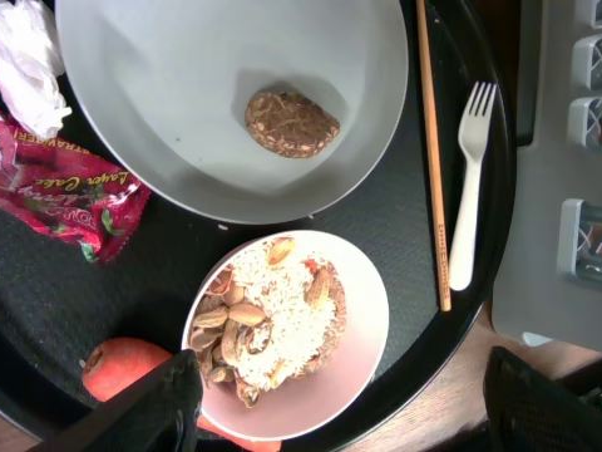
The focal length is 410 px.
Question: To guide a person at the camera from the red wrapper near column 67, row 192 to the white fork near column 474, row 126, do I say go left or right?
Answer: Right.

Question: In a mirrored copy of the camera image, which side of the white fork near column 474, row 126 would the white tissue wad near column 11, row 26 appear on: right or left?
Answer: Right.

Question: Which image direction, left or right, takes a centred tool toward the red wrapper near column 67, row 192?
Answer: Left.

Question: Suppose you tipped the photo onto its side so its top edge faced right. Which of the white tissue wad near column 11, row 26 or the red wrapper near column 67, row 192 would sit nearer the right edge?
Answer: The white tissue wad.

